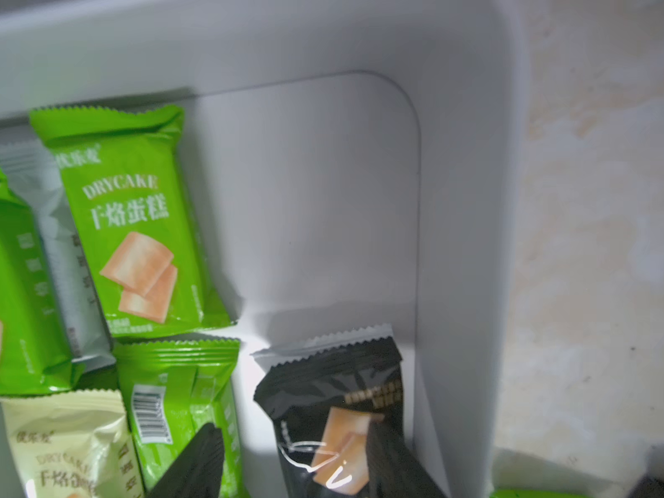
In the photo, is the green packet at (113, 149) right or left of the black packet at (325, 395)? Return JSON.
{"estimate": "left"}
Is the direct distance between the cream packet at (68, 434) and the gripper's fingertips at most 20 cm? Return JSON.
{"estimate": true}
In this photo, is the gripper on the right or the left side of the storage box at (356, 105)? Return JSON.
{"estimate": "left"}
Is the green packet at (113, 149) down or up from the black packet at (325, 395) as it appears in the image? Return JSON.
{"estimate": "up"}
